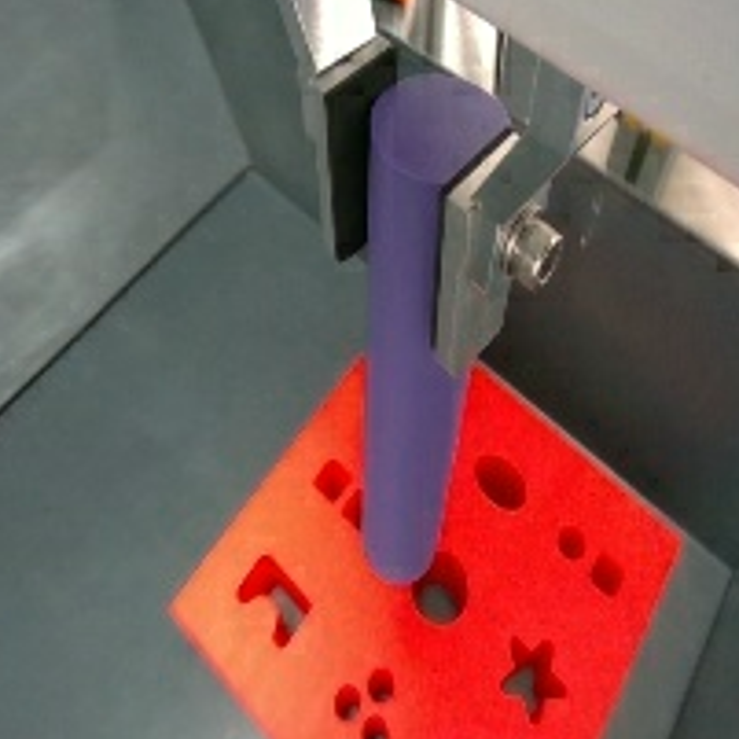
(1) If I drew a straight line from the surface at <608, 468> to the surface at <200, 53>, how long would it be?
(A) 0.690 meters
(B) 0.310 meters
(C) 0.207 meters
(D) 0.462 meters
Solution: (D) 0.462 meters
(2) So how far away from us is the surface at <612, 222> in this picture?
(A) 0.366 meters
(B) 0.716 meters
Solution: (A) 0.366 meters
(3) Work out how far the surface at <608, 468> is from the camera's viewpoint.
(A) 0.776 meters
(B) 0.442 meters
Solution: (B) 0.442 meters
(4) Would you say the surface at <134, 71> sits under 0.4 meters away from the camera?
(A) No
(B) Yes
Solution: (A) No
